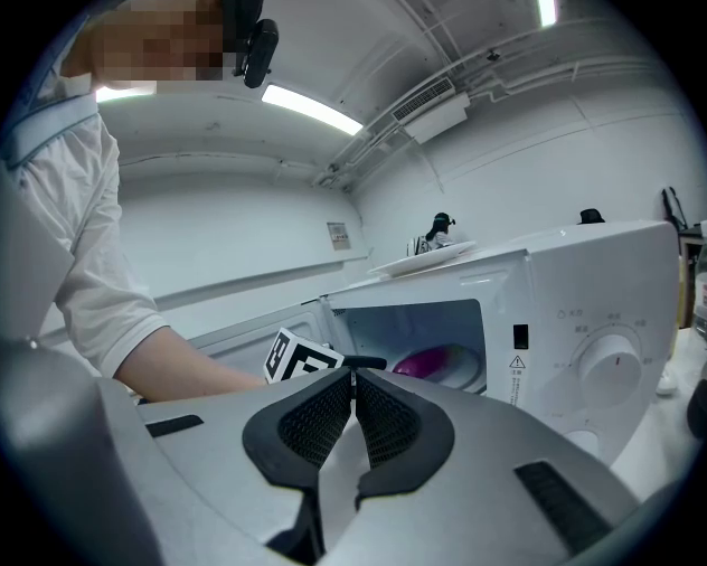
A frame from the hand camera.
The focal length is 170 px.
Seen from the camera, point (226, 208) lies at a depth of 1.91 m.
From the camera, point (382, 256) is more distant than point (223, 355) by 3.12 m.
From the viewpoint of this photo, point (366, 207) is 3.36 m away.
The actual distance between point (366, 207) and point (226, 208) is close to 2.54 m.
